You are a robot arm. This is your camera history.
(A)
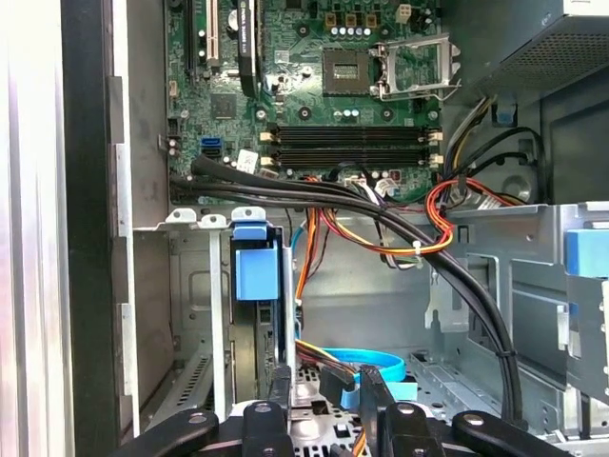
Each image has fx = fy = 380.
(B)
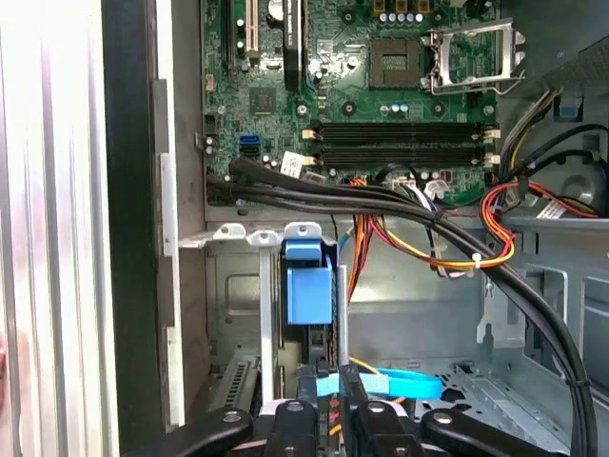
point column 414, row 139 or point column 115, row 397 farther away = Point column 414, row 139.
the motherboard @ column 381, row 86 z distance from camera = 31.0 cm.
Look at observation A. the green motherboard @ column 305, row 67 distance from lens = 33.4 cm.
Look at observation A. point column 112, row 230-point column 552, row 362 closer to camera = Point column 112, row 230.
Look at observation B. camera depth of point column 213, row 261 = 32.8 cm.
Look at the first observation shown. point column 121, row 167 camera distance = 17.9 cm.
